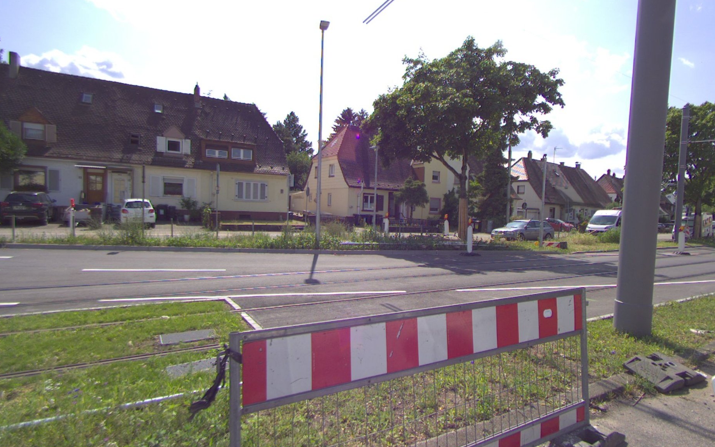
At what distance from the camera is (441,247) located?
16.5m

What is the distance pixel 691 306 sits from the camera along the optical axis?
6.71 meters

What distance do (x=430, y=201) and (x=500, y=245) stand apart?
20.8 m

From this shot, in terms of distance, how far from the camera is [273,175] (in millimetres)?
29463

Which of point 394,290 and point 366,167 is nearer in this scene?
point 394,290

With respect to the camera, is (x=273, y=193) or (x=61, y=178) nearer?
(x=61, y=178)

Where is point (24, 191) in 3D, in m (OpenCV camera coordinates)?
(-19.95, -1.88, 23.06)

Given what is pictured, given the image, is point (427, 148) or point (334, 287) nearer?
point (334, 287)

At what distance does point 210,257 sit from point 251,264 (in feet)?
6.66

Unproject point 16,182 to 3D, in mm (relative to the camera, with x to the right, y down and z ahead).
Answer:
(-19984, -2334, 22590)

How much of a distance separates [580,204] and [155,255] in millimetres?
57370

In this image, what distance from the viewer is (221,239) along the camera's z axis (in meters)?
14.7

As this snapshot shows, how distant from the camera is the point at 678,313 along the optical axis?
622cm

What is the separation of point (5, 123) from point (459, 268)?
27.6 m

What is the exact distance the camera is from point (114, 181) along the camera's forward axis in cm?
2479

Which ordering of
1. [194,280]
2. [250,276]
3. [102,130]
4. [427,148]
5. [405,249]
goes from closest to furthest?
[194,280], [250,276], [405,249], [427,148], [102,130]

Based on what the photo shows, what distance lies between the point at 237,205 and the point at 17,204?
1228 cm

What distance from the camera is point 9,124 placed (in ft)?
74.0

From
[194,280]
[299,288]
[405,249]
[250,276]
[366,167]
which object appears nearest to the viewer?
[299,288]

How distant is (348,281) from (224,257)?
191 inches

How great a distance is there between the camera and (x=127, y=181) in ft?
81.8

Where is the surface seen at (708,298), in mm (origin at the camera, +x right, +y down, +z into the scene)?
(6664, 1368, 7225)

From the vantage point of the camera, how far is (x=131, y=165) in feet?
81.8
